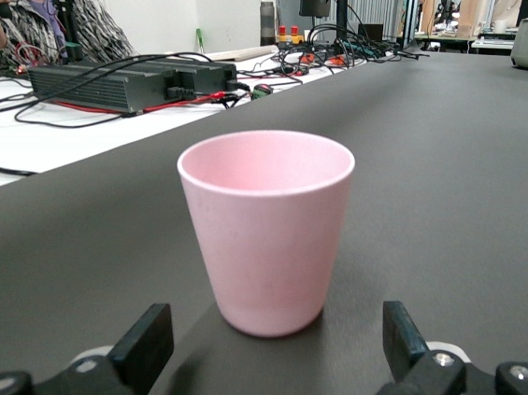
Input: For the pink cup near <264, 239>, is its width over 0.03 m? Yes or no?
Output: yes
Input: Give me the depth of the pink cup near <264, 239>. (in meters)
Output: 0.135 m
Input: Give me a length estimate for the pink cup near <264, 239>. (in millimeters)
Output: 97 mm
